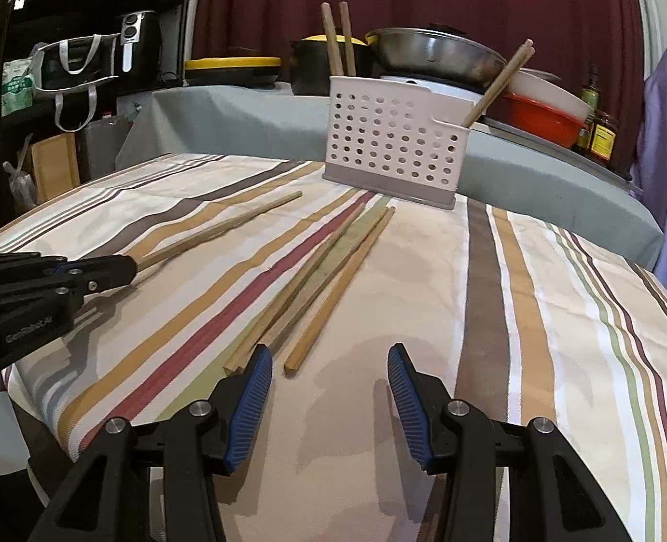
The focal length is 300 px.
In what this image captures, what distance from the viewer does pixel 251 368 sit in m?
0.100

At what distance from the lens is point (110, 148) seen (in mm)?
712

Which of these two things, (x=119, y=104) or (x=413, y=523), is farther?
(x=119, y=104)

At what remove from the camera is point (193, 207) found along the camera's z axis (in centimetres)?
28.2

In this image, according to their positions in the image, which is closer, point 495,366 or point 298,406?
point 298,406

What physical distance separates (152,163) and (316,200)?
379mm

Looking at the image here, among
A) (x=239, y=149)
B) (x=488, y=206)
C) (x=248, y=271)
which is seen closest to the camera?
(x=248, y=271)

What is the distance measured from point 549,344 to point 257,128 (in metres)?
0.620

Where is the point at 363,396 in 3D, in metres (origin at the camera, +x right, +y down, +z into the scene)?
(0.013, 0.055, 0.123)

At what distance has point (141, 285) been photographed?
170 millimetres

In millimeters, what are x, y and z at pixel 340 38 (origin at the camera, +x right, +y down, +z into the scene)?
(17, -559, 556)

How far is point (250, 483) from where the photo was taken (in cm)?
8.4

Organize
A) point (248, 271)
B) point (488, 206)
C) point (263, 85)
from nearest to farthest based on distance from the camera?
point (248, 271) → point (488, 206) → point (263, 85)

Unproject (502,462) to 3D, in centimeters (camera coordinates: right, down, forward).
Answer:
(4.8, 5.4, 6.2)

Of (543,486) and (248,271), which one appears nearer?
(543,486)

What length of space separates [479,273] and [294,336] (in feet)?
0.526

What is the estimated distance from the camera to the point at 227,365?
128 mm

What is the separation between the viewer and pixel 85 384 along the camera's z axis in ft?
0.329

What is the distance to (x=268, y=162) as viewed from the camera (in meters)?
0.466

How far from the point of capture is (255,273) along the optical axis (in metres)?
0.193

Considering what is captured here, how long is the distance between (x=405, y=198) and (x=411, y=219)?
69mm

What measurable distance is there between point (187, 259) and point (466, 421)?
202mm
